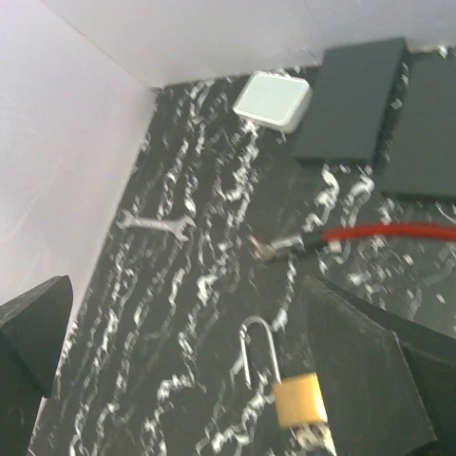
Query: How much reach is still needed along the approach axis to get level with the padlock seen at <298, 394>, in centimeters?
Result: 6 cm from the fingertips.
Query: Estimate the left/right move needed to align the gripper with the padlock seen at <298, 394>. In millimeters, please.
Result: Should be 121 mm right.
